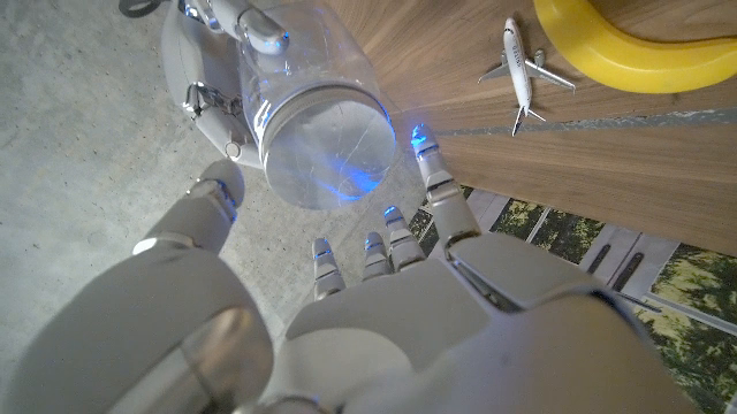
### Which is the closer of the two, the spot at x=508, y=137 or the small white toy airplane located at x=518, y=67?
The small white toy airplane located at x=518, y=67

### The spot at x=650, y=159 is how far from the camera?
Approximately 0.32 metres

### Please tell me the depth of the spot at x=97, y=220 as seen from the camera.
Approximately 0.77 metres

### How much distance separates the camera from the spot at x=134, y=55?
Approximately 0.71 metres

